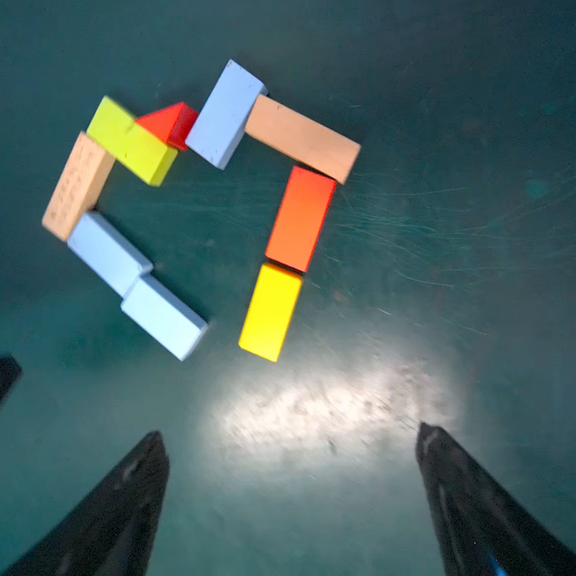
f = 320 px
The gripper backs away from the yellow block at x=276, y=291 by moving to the right.
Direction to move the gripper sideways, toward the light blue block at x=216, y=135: left.
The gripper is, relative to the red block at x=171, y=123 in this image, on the right.
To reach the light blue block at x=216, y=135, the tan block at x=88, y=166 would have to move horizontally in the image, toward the right.
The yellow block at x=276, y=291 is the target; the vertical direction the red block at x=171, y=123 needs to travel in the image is down.
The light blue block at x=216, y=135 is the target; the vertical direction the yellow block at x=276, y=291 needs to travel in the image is up.
